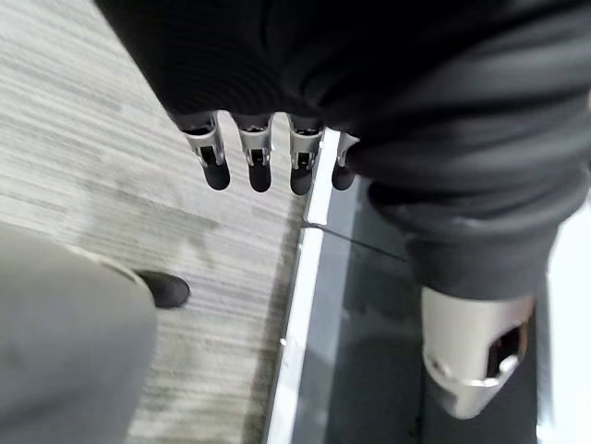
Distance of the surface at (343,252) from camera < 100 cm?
yes
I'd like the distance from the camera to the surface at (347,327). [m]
I'd estimate 0.543 m.
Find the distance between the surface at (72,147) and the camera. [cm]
About 53.8 cm from the camera.
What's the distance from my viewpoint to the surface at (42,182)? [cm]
Depth: 50.9 cm.
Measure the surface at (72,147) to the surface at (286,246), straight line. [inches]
It comes to 18.3 in.
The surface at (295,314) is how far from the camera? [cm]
51.5 cm, roughly.
